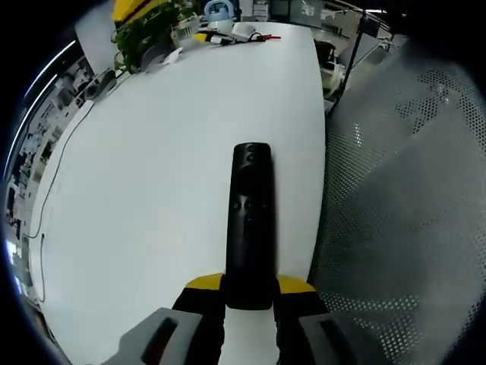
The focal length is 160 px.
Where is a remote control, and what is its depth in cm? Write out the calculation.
Position in the image: (250, 220)
Opposite edges: (227, 224), (274, 228)
Span in pixels = sqrt((274 - 227)**2 + (228 - 224)**2) = 47 px
Real span ~ 3.5 cm
Distance = focal length * real span / span in pixels = 160 * 3.5 / 47 = 11.9 cm
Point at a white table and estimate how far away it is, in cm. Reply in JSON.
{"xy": [152, 152], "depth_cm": 17.5}
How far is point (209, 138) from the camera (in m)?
0.176
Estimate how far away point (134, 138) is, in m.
0.190
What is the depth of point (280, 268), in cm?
12.4
